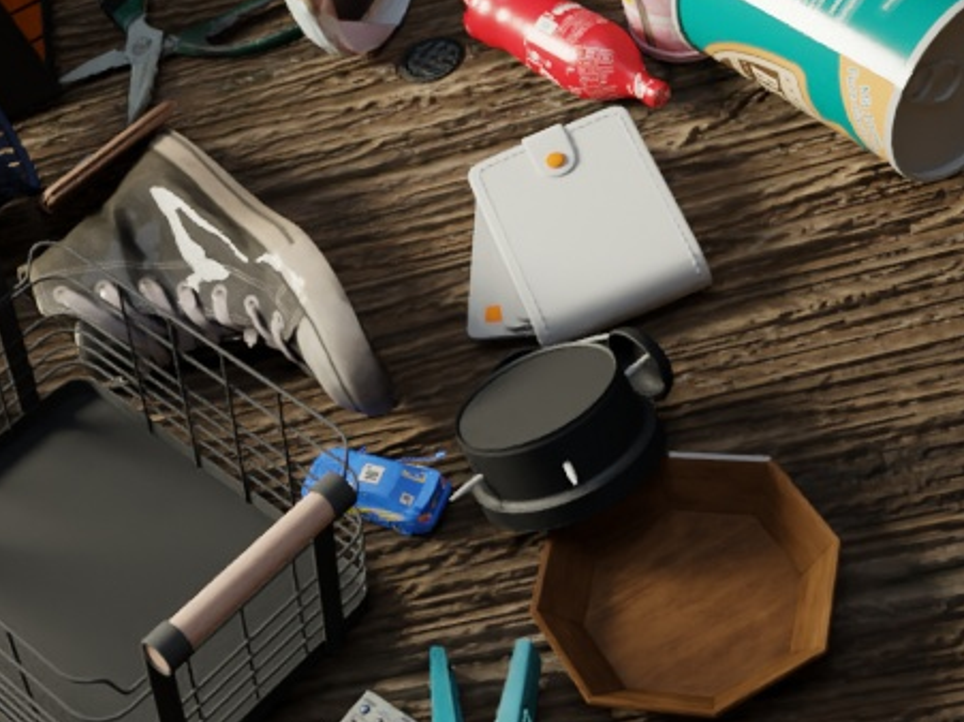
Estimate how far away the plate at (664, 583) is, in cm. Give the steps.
Edge pixels: (535, 583), (837, 583)
Actual size: about 12.8 cm
Size in the image = 837 - 535 = 302 px
Focal length: about 1960 px
Depth = focal length * actual size / size in the image = 1960 * 12.8 / 302 = 83.1 cm
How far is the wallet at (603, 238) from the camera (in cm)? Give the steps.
Edge pixels: (465, 328), (692, 230)
Actual size: about 12.2 cm
Size in the image = sqrt((692 - 465)^2 + (328 - 230)^2) = 247 px
Depth = focal length * actual size / size in the image = 1960 * 12.2 / 247 = 96.8 cm
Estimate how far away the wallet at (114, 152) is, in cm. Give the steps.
Edge pixels: (43, 209), (174, 106)
Actual size: about 9.2 cm
Size in the image = sqrt((174 - 43)^2 + (209 - 106)^2) = 167 px
Depth = focal length * actual size / size in the image = 1960 * 9.2 / 167 = 108.0 cm
